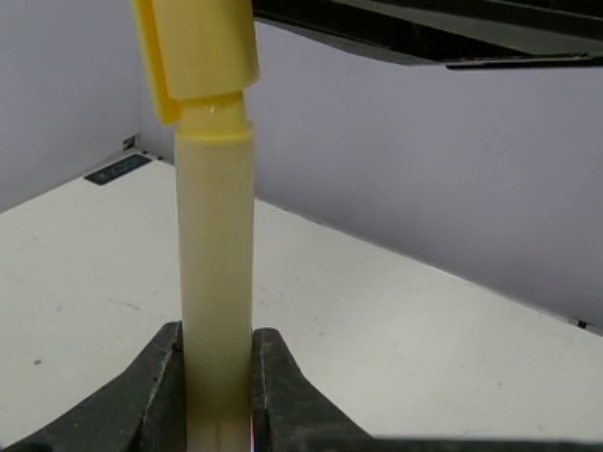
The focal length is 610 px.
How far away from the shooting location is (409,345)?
61.3cm

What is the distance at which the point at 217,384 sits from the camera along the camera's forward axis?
4.67 inches

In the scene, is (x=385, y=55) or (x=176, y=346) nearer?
(x=176, y=346)

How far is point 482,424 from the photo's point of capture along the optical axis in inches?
21.11

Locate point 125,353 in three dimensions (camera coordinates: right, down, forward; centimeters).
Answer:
(-15.9, 11.5, 53.5)

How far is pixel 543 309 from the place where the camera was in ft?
2.479

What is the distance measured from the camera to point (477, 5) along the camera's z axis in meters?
0.113

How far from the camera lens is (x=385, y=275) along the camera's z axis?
0.714m

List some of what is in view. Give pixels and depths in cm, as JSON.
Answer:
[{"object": "yellow-capped plastic pen", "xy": [217, 236], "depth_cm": 10.8}]

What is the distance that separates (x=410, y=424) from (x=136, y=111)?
2.059 ft

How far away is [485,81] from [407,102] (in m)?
0.089

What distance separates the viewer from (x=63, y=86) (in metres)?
0.770

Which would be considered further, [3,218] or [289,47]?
[289,47]

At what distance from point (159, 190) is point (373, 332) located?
0.346m

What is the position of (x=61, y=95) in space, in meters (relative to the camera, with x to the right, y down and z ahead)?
(-0.309, -0.167, 0.774)

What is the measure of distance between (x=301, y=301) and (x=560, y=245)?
309 mm

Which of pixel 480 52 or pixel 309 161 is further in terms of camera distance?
pixel 309 161

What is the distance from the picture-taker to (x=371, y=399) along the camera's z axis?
539mm
